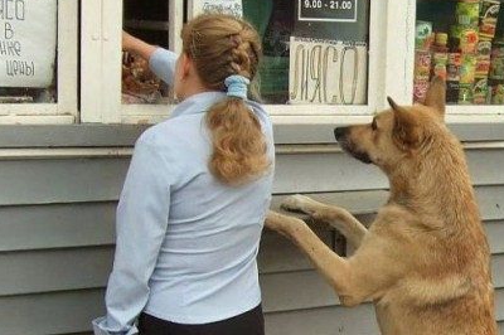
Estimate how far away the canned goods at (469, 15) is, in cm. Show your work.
Opposite edges: (467, 1), (467, 26)
Real span ~ 10.8 cm
Span in the image = 26 - 1 = 25 px
Focal length ~ 1320 px
Depth = focal length * real span / span in the image = 1320 * 10.8 / 25 = 570.2 cm
